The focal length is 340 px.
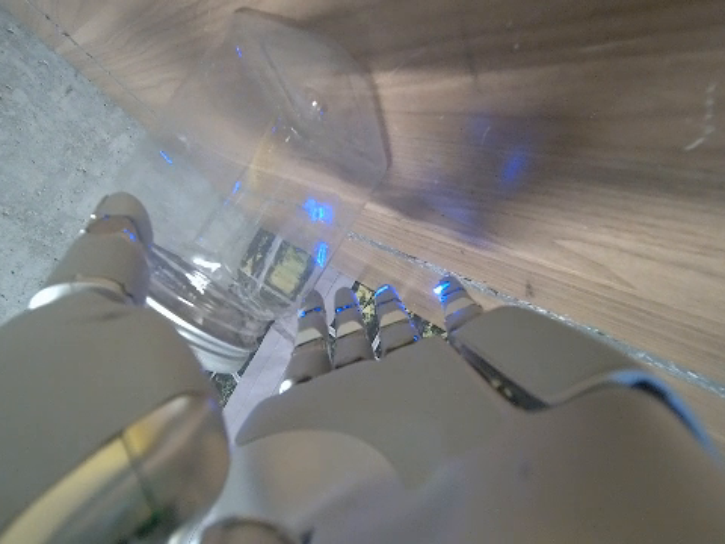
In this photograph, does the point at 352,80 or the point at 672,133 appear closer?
the point at 672,133

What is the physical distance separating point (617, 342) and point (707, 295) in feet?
0.295

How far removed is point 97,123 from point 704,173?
822 millimetres

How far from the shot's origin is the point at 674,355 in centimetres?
19.3

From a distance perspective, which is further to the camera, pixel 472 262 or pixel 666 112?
pixel 472 262

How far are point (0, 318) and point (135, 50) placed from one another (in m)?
0.634

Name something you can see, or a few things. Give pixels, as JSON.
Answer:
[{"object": "jar", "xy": [271, 198]}]

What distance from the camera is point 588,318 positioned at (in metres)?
0.215

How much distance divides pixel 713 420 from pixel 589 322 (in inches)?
4.10

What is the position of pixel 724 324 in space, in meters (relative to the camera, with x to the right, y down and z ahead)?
(0.145, 0.020, 0.148)

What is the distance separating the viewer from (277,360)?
71.8 cm

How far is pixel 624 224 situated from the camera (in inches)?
5.21

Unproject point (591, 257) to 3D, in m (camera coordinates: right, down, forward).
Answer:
(0.102, -0.006, 0.161)

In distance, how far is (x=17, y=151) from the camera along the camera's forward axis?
1.792 feet

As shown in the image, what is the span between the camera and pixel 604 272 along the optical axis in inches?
6.49

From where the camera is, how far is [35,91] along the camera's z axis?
1.769 ft

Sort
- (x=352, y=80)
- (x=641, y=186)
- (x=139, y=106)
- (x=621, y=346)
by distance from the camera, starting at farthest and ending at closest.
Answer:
1. (x=139, y=106)
2. (x=621, y=346)
3. (x=352, y=80)
4. (x=641, y=186)

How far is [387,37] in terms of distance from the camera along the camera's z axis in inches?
4.73
